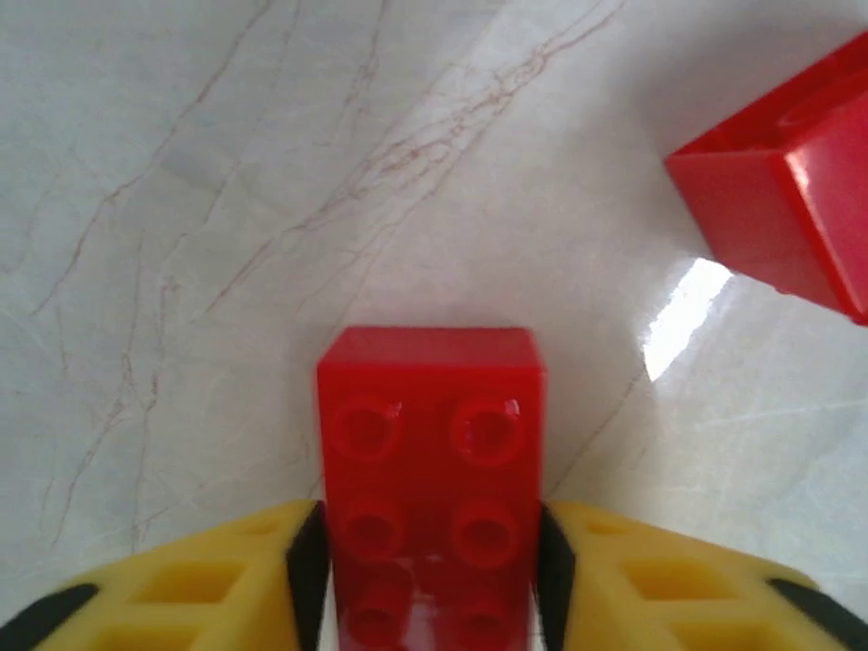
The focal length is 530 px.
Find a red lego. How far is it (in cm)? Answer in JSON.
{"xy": [431, 410], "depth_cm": 7.4}
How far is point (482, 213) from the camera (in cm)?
8.3
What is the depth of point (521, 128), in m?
0.079
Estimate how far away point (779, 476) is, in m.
0.091
